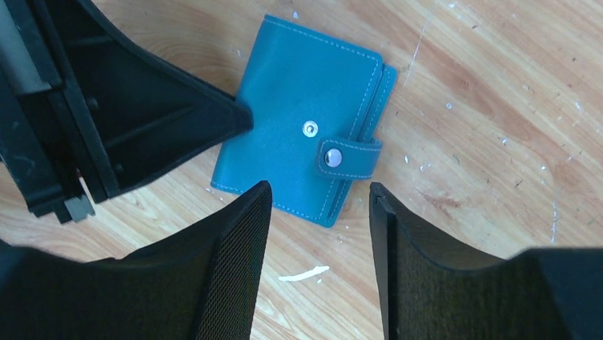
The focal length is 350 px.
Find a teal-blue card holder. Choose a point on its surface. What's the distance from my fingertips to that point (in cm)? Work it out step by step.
Where the fingertips would meet: pixel (320, 190), depth: about 14.9 cm
Teal-blue card holder: pixel (316, 83), depth: about 19.1 cm
Forward = object depth - fingertip depth = 19.1 - 14.9 = 4.2 cm
Right of the fingertips: about -0.4 cm
Down from the fingertips: about -5.4 cm
Total distance = sqrt(forward^2 + right^2 + down^2) = sqrt(4.2^2 + (-0.4)^2 + (-5.4)^2) = 6.9 cm
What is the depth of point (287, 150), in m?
0.20
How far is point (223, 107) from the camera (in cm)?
18.1
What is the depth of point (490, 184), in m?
0.21
